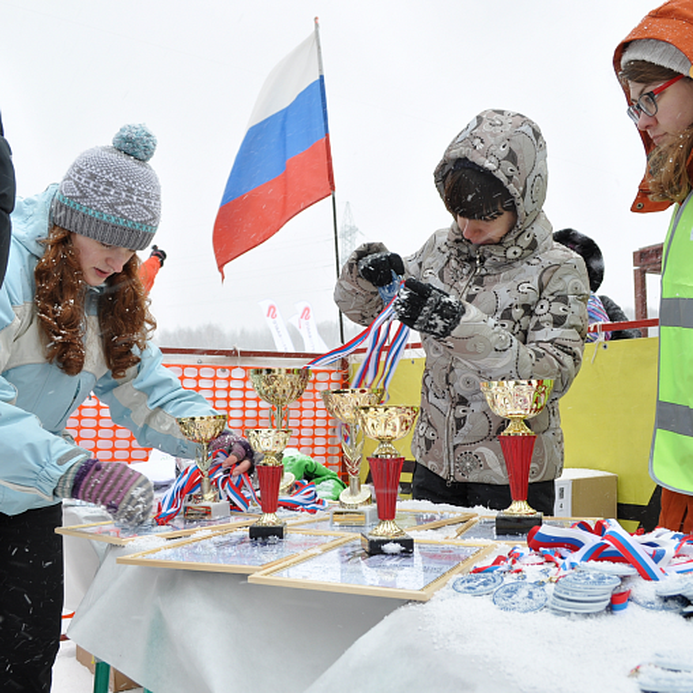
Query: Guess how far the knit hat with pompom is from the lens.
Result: 2.23 meters.
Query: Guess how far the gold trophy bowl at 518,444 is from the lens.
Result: 1.87 meters.
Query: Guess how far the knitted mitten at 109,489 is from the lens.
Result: 1.91 meters.
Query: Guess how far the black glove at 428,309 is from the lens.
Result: 1.97 meters.
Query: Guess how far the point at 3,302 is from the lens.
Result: 2.02 meters.
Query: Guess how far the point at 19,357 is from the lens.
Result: 2.11 meters.
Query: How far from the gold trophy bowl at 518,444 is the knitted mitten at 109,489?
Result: 0.81 meters.
